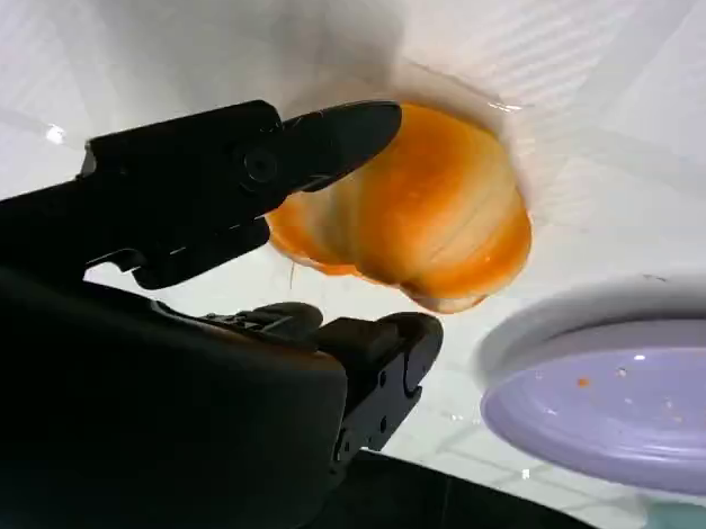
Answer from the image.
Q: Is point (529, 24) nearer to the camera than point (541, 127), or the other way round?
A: point (529, 24)
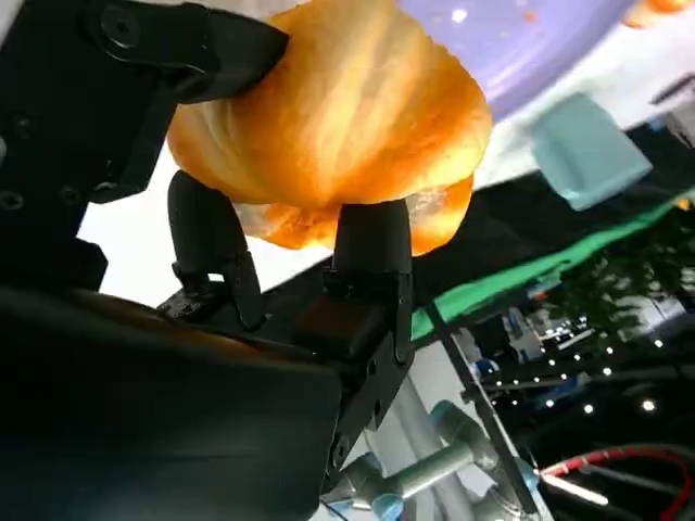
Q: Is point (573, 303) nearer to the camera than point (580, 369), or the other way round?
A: point (573, 303)
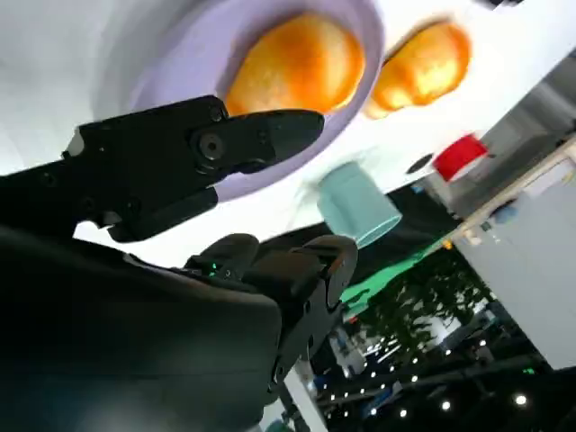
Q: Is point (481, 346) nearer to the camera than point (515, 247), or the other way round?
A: point (515, 247)
